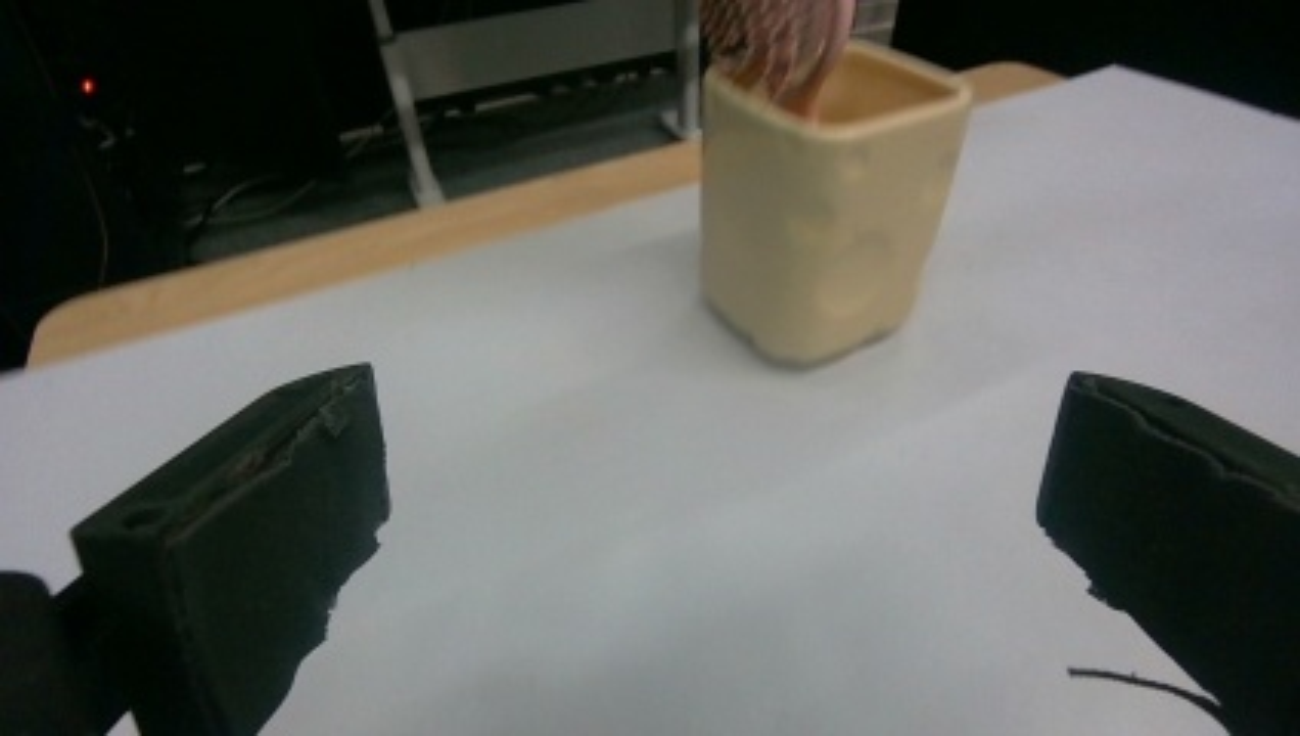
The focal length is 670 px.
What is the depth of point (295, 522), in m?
0.068
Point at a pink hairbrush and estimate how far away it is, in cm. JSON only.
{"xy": [777, 38], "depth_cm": 22.7}
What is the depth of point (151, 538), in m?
0.051
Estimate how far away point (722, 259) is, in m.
0.294
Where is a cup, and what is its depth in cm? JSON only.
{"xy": [823, 188], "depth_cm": 23.1}
